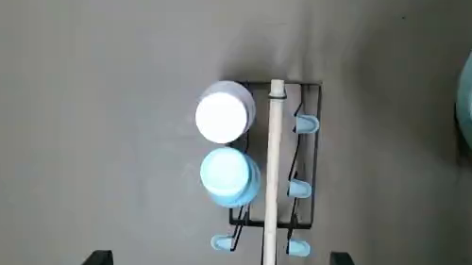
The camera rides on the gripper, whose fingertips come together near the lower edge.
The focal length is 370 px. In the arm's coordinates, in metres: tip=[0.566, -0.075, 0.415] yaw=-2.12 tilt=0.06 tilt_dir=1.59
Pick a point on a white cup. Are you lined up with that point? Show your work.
White cup: at (226, 113)
Where the gripper would land: (255, 128)
Gap right in the image ~ -0.027 m
Gap up in the image ~ 0.037 m
Image right, in the arm's axes = (cos(yaw), sin(yaw)) = (cos(-2.12), sin(-2.12)) = (-0.522, -0.853)
Image up, in the arm's axes = (-sin(yaw), cos(yaw)) = (0.853, -0.522)
Move = gap right * image right + gap up * image up = -0.027 * (-0.522, -0.853) + 0.037 * (0.853, -0.522) = (0.046, 0.004) m
Goal = tip + move = (0.566, -0.075) + (0.046, 0.004) = (0.612, -0.071) m
Distance to move = sqrt(0.046**2 + 0.004**2) = 0.046 m
Lined up (within 0.02 m)? 0.046 >= 0.02, so no
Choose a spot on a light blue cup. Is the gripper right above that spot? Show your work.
Light blue cup: at (229, 174)
Where the gripper would land: (255, 128)
Gap right in the image ~ -0.025 m
Gap up in the image ~ -0.034 m
Image right, in the arm's axes = (cos(yaw), sin(yaw)) = (cos(-2.12), sin(-2.12)) = (-0.522, -0.853)
Image up, in the arm's axes = (-sin(yaw), cos(yaw)) = (0.853, -0.522)
Move = gap right * image right + gap up * image up = -0.025 * (-0.522, -0.853) + (-0.034) * (0.853, -0.522) = (-0.016, 0.039) m
Goal = tip + move = (0.566, -0.075) + (-0.016, 0.039) = (0.550, -0.036) m
Distance to move = sqrt((-0.016)**2 + 0.039**2) = 0.042 m
Lined up (within 0.02 m)? 0.042 >= 0.02, so no
